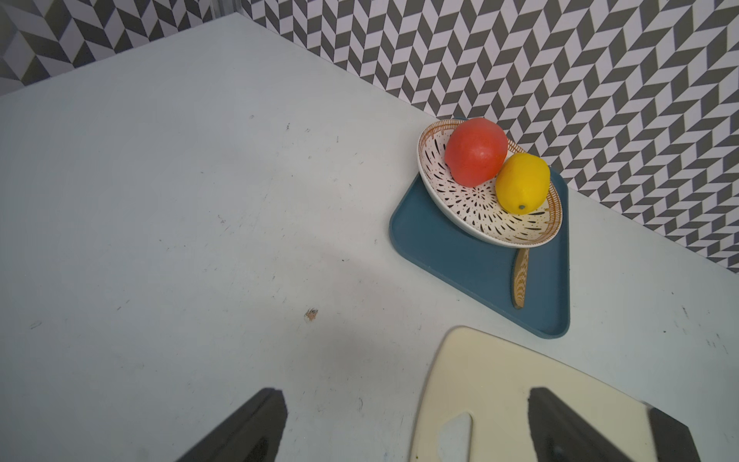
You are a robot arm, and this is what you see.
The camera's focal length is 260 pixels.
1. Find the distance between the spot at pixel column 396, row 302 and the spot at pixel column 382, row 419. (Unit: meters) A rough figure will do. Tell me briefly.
Somewhere around 0.09 metres.
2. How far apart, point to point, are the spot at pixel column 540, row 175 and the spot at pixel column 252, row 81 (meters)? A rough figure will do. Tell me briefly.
About 0.40 metres.
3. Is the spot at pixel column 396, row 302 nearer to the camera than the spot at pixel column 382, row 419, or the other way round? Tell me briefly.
The spot at pixel column 382, row 419, it seems.
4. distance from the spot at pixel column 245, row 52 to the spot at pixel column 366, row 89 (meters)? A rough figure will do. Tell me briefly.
Looks like 0.19 metres.
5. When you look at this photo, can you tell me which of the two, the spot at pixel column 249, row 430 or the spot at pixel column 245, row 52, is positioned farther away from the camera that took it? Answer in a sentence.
The spot at pixel column 245, row 52 is deeper.
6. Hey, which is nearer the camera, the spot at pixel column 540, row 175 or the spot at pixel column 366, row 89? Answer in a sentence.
It looks like the spot at pixel column 540, row 175 is nearer.
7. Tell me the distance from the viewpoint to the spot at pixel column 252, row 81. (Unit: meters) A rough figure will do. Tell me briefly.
0.36 metres.
